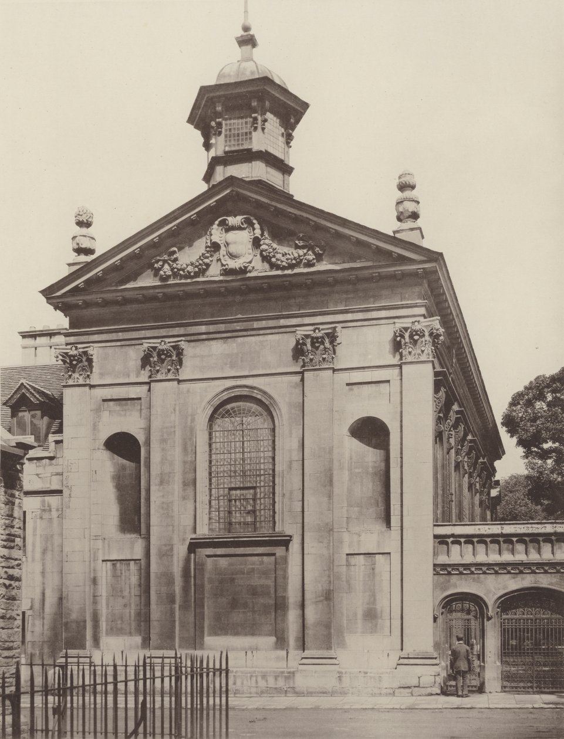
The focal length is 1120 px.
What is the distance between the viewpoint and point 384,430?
34094 millimetres

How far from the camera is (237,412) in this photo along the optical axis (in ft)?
116

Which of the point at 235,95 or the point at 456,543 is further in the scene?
the point at 235,95

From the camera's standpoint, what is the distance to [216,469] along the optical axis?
35281mm

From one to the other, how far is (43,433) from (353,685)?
593 inches

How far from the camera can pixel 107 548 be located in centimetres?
3588

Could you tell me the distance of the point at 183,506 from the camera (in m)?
34.9

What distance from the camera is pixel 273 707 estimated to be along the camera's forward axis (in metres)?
29.6

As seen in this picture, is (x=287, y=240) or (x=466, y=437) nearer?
(x=287, y=240)

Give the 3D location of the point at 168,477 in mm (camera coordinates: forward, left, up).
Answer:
(35062, 3545, -3389)

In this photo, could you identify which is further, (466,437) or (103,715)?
(466,437)

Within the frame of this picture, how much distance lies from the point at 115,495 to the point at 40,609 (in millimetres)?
4365

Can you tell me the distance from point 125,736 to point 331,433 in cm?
1672

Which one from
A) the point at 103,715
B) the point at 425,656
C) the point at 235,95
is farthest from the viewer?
the point at 235,95

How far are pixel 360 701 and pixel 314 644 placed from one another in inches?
107

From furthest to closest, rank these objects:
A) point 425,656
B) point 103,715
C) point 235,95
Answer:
1. point 235,95
2. point 425,656
3. point 103,715

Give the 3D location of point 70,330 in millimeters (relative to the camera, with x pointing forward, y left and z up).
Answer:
(37469, 7066, 1305)

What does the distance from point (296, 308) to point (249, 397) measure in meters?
3.15

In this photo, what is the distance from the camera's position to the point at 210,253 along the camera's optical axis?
1417 inches

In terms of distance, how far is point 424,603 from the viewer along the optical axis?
1266 inches

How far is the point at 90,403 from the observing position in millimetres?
36656

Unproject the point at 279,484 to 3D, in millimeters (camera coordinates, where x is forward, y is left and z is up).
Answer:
(34094, 71, -3509)

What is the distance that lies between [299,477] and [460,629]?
6.49 m
